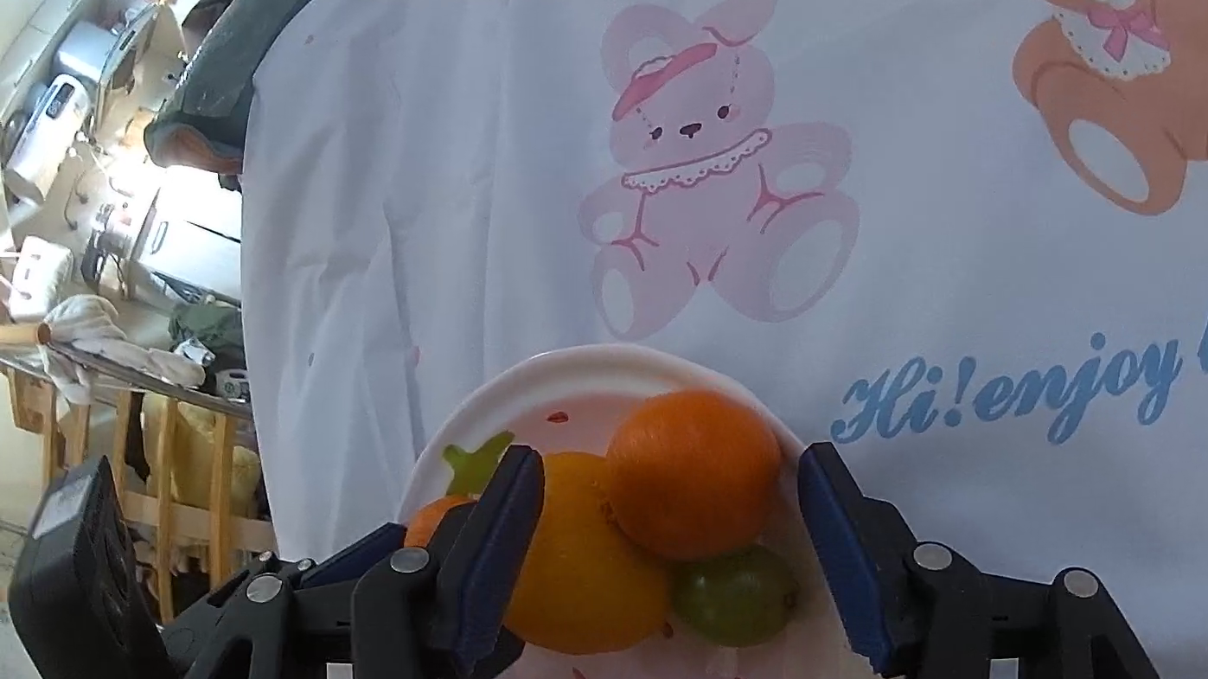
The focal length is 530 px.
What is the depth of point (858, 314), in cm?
14.2
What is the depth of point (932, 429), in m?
0.121
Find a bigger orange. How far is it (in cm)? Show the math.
Pixel: (693, 460)
Edge pixels: (614, 481), (779, 468)
Apparent size = √((779 - 614)² + (481 - 468)²) = 166 px
Real size ≈ 4.0 cm
Distance from the camera = focal length × real size / apparent size = 530 × 4.0 / 166 = 12.8 cm
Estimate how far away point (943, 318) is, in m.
0.125
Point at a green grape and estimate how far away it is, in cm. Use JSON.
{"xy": [737, 597], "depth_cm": 12.3}
